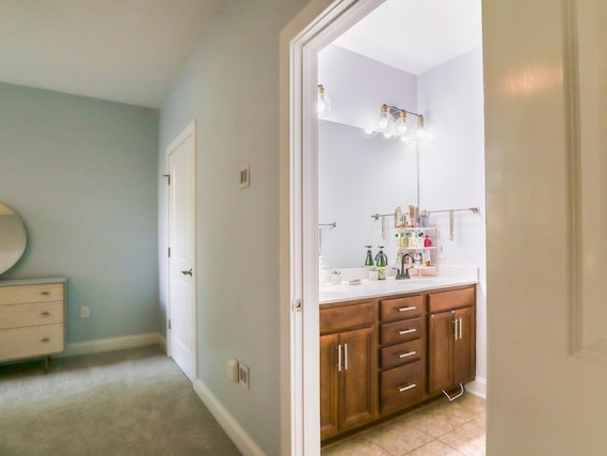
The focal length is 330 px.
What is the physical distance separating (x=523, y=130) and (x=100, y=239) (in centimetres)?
377

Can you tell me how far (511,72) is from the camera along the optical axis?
0.52m

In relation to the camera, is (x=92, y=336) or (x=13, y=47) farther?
(x=92, y=336)

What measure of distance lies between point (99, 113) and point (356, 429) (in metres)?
3.65

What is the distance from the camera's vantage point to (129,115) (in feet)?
11.6

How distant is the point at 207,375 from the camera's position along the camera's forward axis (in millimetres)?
2265

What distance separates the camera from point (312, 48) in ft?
4.64

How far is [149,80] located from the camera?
3.01 meters

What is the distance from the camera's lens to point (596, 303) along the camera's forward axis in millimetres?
445

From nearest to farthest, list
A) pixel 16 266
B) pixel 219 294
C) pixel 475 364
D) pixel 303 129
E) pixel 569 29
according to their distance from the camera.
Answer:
pixel 569 29 < pixel 303 129 < pixel 219 294 < pixel 475 364 < pixel 16 266

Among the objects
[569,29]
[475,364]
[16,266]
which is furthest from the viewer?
[16,266]

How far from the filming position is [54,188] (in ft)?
10.4

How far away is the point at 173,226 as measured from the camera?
310 cm

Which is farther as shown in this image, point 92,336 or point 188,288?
point 92,336

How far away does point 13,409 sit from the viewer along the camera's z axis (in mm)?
2176

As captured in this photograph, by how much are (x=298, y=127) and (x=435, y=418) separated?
1.97 meters

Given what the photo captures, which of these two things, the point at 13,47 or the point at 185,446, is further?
the point at 13,47

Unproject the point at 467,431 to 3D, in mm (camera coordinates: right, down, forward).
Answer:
(960, 1195, 1986)

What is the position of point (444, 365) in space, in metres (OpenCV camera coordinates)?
(0.95, 0.93, 2.29)

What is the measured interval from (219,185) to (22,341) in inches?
89.2

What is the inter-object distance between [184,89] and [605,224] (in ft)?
9.79

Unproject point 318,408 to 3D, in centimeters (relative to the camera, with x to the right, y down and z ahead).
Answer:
(6, 77, 143)

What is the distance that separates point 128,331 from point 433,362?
3011 millimetres
